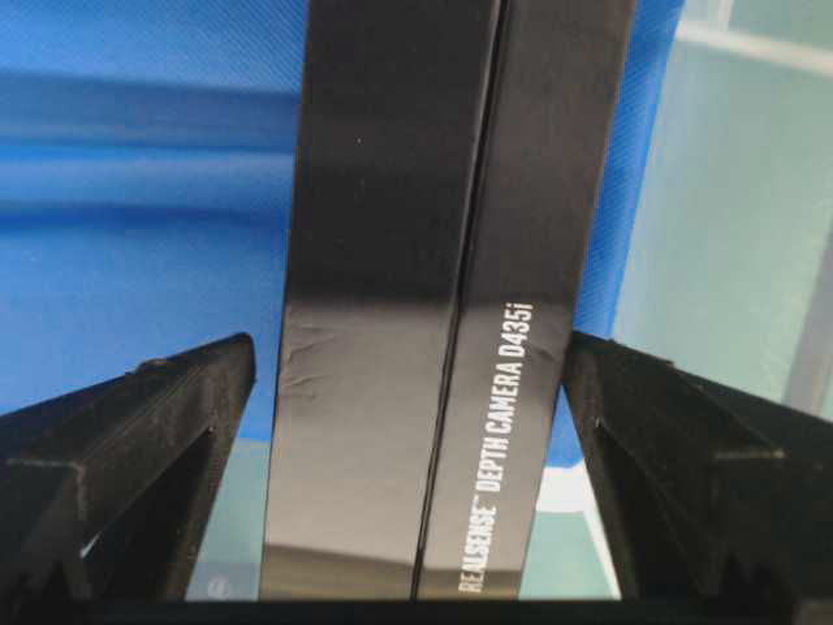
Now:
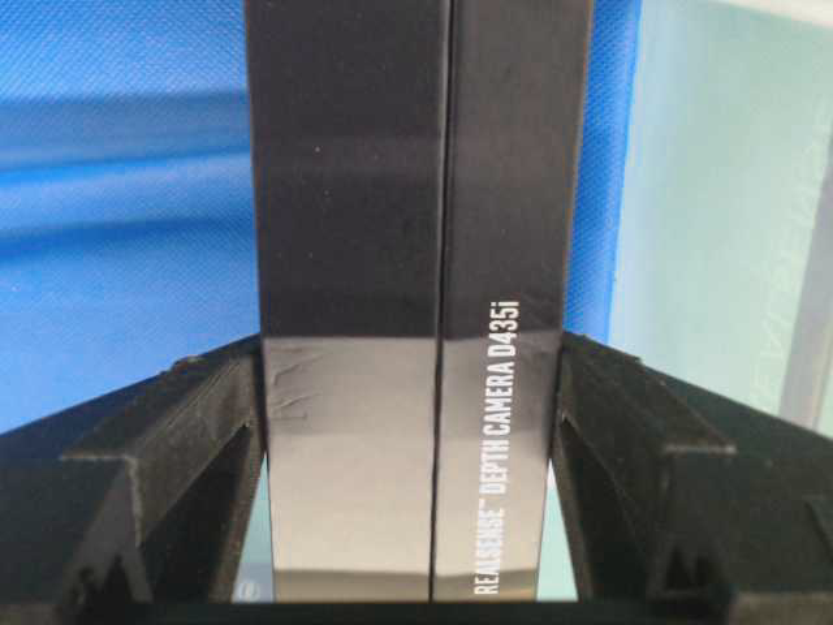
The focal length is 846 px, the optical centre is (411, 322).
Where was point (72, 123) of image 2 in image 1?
[114, 104]
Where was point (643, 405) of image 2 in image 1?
on the gripper
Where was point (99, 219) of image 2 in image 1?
[126, 201]
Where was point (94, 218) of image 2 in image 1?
[122, 199]
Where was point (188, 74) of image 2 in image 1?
[233, 71]
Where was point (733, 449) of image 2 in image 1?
on the gripper
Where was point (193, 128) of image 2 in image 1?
[231, 123]
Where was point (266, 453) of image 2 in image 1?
moved
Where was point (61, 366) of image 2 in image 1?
[67, 342]
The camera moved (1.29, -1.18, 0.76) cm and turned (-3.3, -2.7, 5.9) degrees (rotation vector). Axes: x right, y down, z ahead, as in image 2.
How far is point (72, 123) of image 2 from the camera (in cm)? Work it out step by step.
Match in image 1: (114, 104)
Lens distortion: small
With the camera's turn undone = (114, 104) rotated by (3.3, 2.7, -5.9) degrees = (131, 85)
Parallax in x = 131 - 72 = 59 px
Pixels from centre = 131 - 411 = -280 px
Depth = (focal length * move right - pixels from centre * move ahead) / parallax = (846 * 1.29 - (-280) * 0.76) / 59 = (1091.34 - (-212.8)) / 59 = 1304.14 / 59 = 22.1 cm
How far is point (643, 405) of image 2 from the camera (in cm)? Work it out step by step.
Match in image 1: it moves with the camera, so can't triangulate
Depth ≈ 10.7 cm
